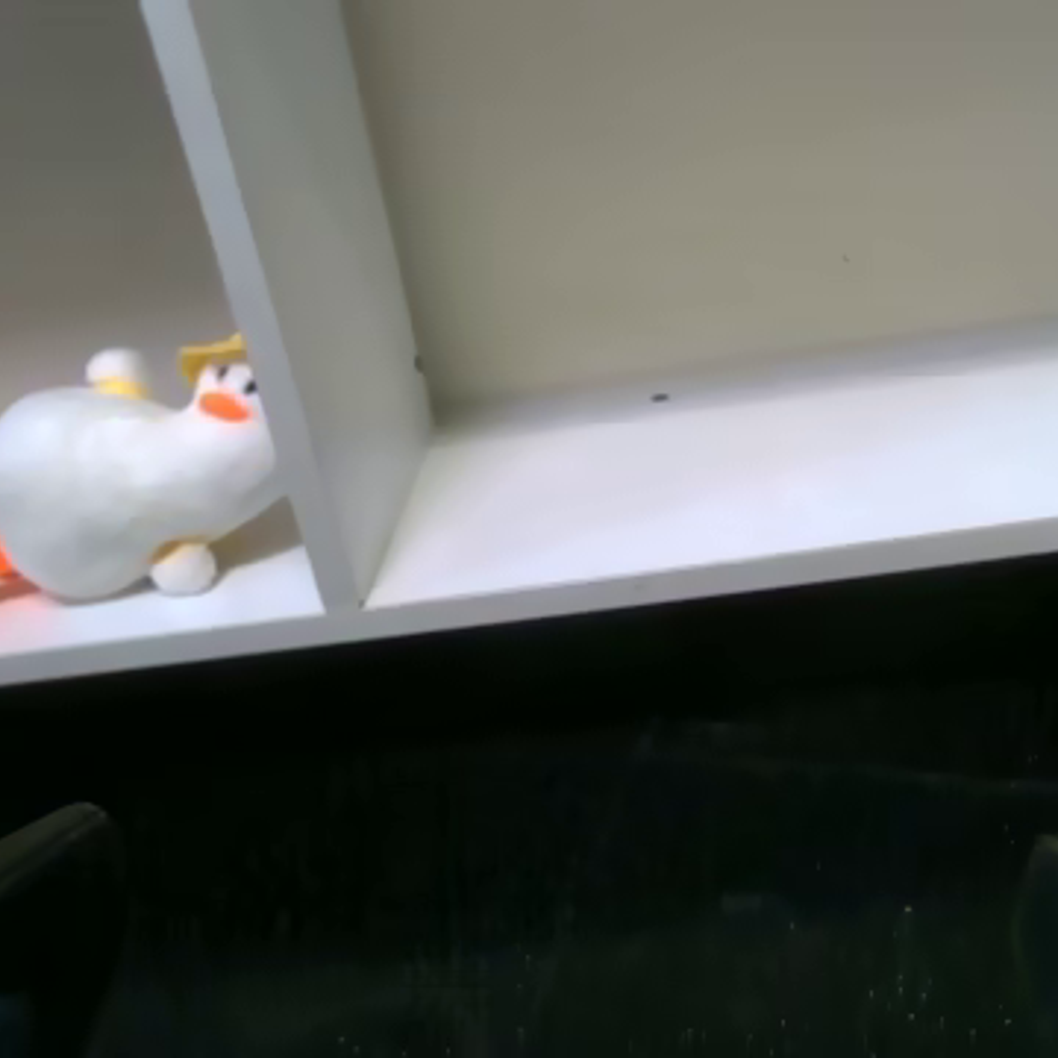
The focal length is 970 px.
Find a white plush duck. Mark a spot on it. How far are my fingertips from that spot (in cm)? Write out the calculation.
Where the fingertips would meet: pixel (585, 834), depth ~ 9.9 cm
White plush duck: pixel (127, 480), depth ~ 32.7 cm
Forward = object depth - fingertip depth = 32.7 - 9.9 = 22.8 cm
Right of the fingertips ~ -15.5 cm
Down from the fingertips ~ -5.0 cm
Total distance = sqrt(forward**2 + right**2 + down**2) = sqrt(22.8**2 + (-15.5)**2 + (-5.0)**2) = 28.0 cm
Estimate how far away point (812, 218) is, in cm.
45.7
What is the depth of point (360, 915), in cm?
33.3
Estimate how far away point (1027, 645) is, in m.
0.395
